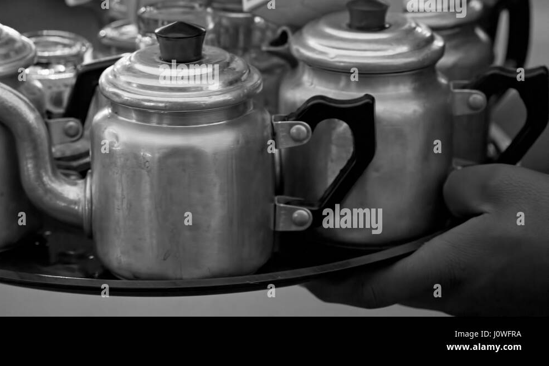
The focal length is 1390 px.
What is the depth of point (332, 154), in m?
0.756
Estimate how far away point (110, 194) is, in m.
0.722
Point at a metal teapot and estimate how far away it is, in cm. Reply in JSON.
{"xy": [179, 160], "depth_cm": 70.1}
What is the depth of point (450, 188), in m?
0.765
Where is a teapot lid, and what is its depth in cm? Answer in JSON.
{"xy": [179, 75], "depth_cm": 70.9}
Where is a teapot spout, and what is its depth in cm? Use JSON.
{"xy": [37, 157], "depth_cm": 74.8}
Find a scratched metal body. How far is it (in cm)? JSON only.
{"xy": [181, 187], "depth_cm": 70.5}
